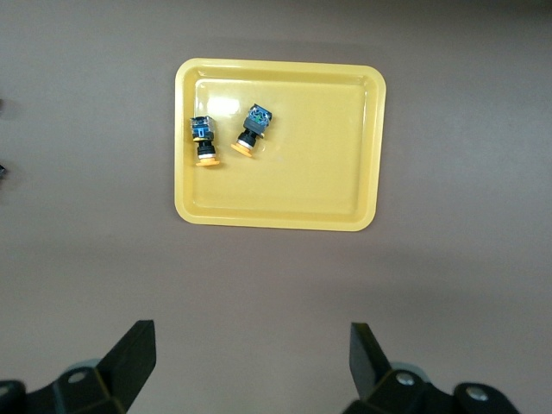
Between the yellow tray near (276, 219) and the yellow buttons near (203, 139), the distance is 17.7 centimetres.
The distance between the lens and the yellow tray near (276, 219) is 56.4 centimetres.
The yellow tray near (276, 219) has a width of 33.7 centimetres.
